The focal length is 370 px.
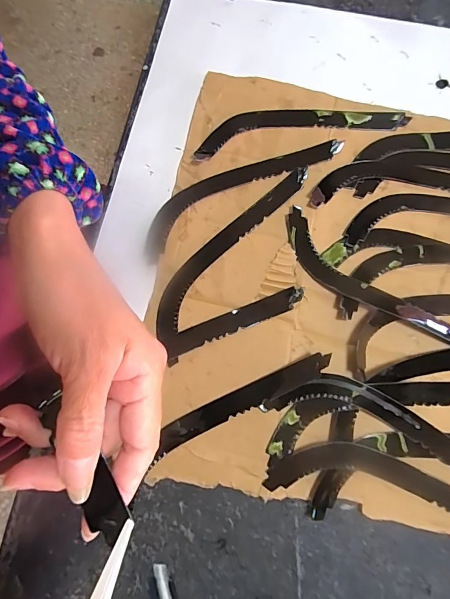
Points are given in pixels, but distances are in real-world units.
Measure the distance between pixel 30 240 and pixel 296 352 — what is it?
221 millimetres

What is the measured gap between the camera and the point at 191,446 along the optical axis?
0.305 m

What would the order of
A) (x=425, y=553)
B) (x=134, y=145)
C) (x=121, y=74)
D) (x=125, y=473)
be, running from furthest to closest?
(x=121, y=74), (x=134, y=145), (x=425, y=553), (x=125, y=473)

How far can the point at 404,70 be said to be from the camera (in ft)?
1.211

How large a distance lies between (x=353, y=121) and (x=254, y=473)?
0.335m

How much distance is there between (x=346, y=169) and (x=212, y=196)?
5.20 inches

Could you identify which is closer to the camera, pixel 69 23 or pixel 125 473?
pixel 125 473

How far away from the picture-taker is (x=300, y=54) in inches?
14.55

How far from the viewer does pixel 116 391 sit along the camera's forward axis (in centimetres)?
18.8

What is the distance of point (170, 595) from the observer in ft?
0.950

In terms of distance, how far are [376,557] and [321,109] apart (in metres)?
0.389

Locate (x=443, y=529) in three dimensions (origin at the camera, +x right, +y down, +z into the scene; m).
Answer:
(0.162, 0.169, 0.300)

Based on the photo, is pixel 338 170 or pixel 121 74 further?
pixel 121 74

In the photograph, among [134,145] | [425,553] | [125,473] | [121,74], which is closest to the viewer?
[125,473]

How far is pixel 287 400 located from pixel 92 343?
0.188 m

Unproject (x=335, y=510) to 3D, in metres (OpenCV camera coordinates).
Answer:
(0.084, 0.161, 0.307)

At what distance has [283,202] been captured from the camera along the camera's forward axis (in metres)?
0.342

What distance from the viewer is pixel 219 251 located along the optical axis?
1.094 feet

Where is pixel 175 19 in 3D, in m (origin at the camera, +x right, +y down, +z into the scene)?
(-0.055, -0.313, 0.379)

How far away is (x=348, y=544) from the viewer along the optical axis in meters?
0.304

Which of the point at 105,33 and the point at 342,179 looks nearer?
the point at 342,179

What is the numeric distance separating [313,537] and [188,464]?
10.9 centimetres

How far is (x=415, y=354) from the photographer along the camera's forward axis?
0.321 meters
